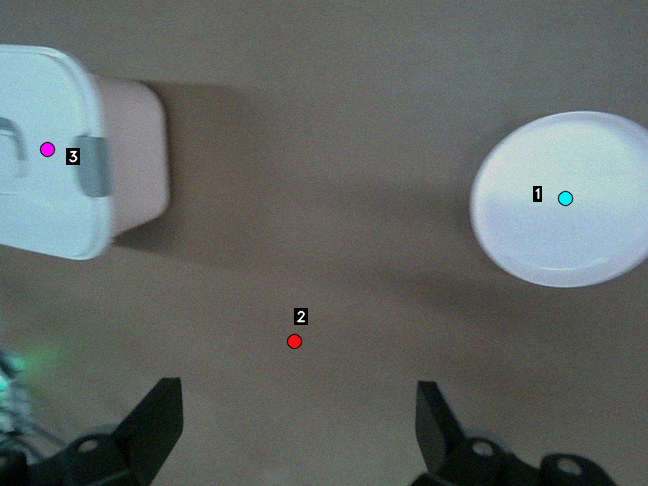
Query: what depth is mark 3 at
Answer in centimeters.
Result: From the viewpoint of this photo, mark 3 is 45.2 cm away.
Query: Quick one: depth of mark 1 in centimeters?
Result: Seen from the camera, mark 1 lies at a depth of 41.3 cm.
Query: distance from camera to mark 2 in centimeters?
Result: The estimated depth of mark 2 from the camera is 58.8 cm.
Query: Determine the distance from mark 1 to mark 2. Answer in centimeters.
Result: Straight-line distance, mark 1 to mark 2: 39.5 cm.
